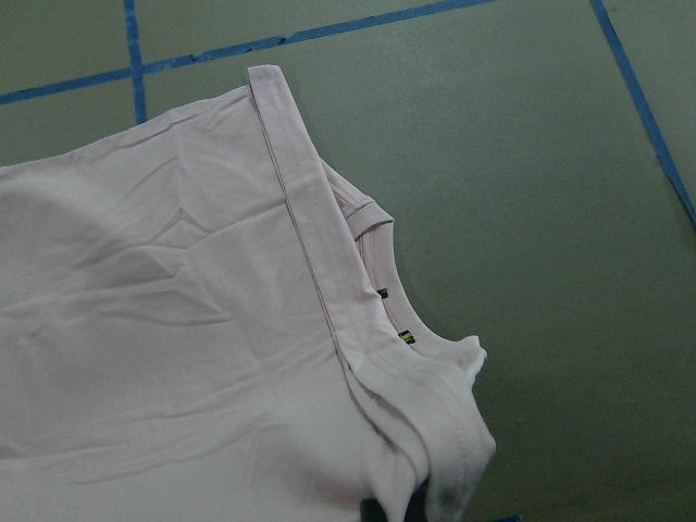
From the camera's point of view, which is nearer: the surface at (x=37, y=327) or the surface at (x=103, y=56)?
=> surface at (x=37, y=327)
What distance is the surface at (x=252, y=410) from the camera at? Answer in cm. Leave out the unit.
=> 33.1
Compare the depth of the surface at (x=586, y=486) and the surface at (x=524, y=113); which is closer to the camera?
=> surface at (x=586, y=486)
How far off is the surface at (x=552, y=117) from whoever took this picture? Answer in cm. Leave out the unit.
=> 39.5
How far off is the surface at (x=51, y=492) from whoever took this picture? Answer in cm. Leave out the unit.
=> 32.3
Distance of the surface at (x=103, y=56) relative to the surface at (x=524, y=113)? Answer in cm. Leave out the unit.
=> 35.5
